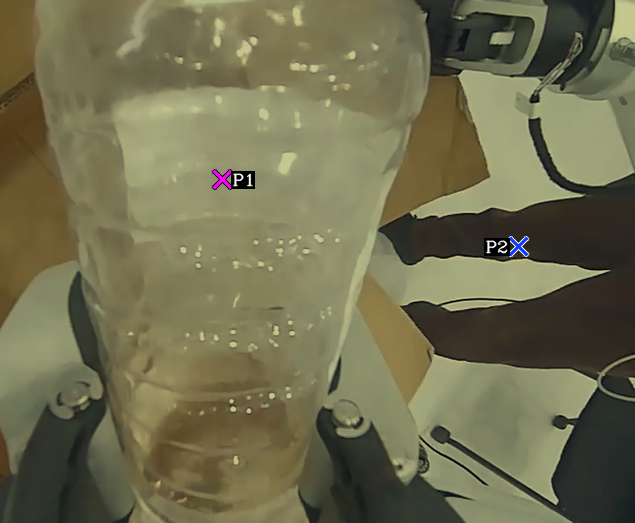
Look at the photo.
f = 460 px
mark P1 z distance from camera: 0.069 meters
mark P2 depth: 1.171 meters
